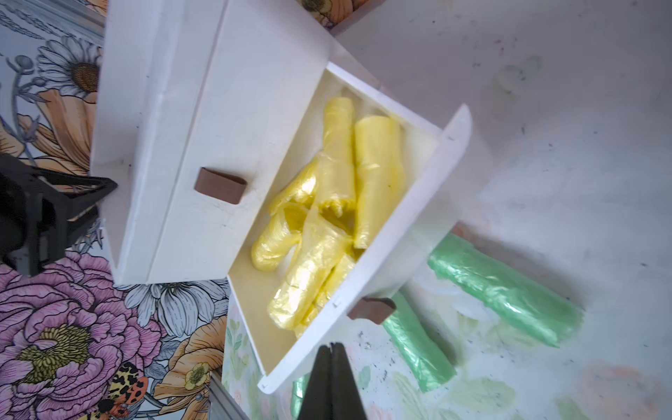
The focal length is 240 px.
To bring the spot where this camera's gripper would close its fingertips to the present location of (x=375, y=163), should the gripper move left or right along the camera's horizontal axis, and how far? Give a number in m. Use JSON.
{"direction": "right", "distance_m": 0.036}

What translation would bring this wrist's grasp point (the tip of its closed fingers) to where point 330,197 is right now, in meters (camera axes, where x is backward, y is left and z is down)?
(-0.095, 0.000, -0.067)

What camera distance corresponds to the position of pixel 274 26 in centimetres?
15.4

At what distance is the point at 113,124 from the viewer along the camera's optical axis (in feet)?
0.93

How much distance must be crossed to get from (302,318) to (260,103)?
0.572 ft

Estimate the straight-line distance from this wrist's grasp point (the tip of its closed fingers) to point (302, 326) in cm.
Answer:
13.6

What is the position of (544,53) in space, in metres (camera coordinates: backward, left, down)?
(-0.212, -0.193, -0.139)

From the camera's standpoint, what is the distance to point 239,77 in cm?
16.0

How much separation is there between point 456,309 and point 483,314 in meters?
0.02

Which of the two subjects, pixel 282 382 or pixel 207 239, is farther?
pixel 207 239

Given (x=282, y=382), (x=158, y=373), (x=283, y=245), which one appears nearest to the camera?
(x=282, y=382)

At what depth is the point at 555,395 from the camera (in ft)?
0.62

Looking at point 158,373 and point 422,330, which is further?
point 158,373

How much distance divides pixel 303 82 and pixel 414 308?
0.810ft

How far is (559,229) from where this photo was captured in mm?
195

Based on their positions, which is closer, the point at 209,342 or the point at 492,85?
the point at 492,85

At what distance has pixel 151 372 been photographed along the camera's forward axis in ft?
1.78

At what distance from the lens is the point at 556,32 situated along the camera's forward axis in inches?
8.16

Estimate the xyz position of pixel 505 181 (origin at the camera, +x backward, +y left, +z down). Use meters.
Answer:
(-0.223, -0.167, -0.033)

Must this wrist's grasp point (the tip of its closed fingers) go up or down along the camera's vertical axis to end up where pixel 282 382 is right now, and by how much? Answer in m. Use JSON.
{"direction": "down", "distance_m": 0.081}

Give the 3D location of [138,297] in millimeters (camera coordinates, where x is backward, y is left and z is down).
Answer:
(-530, 432, 164)

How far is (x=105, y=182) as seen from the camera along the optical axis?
285 millimetres

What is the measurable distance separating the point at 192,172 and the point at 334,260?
130 millimetres

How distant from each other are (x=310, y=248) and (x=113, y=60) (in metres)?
0.27

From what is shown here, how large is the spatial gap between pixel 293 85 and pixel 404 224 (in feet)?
0.43

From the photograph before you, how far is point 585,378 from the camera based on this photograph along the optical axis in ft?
0.58

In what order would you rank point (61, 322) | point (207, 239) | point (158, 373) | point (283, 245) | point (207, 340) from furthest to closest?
point (207, 340), point (158, 373), point (61, 322), point (283, 245), point (207, 239)
